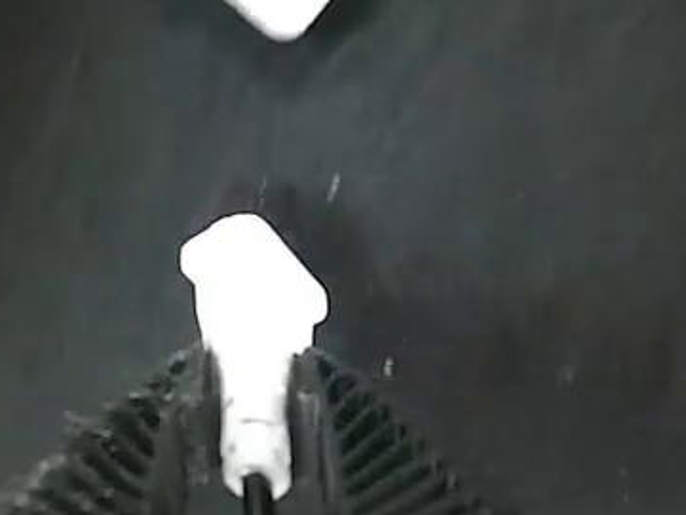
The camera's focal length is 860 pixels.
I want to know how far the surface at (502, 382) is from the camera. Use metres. 0.171 meters
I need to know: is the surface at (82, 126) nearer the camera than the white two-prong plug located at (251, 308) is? nope
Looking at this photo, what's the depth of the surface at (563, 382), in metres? 0.172 meters
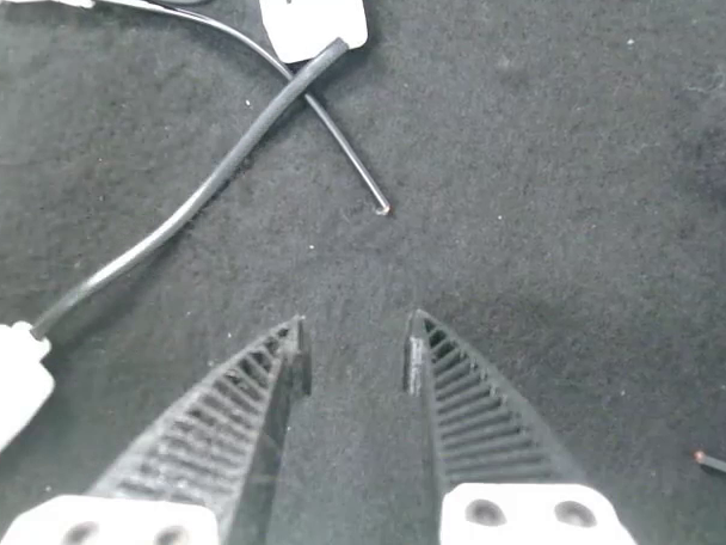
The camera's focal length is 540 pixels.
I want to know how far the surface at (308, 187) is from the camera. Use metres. 0.173 meters
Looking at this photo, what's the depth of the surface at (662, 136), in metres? 0.165 meters
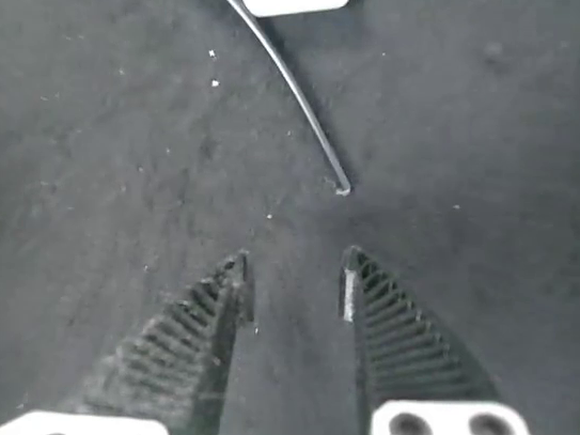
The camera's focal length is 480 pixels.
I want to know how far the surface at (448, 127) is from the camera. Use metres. 0.147 meters
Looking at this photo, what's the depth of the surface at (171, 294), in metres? 0.162 meters
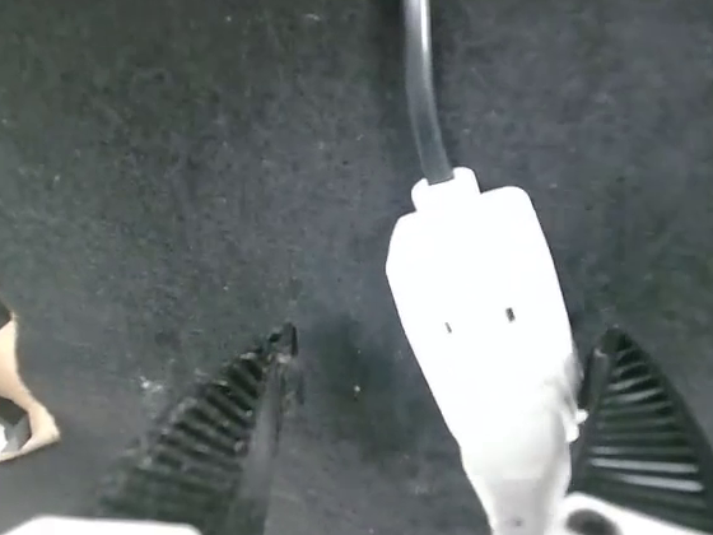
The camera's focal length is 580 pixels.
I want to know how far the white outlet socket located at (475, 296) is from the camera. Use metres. 0.110 meters
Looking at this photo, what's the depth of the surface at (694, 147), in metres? 0.108 meters
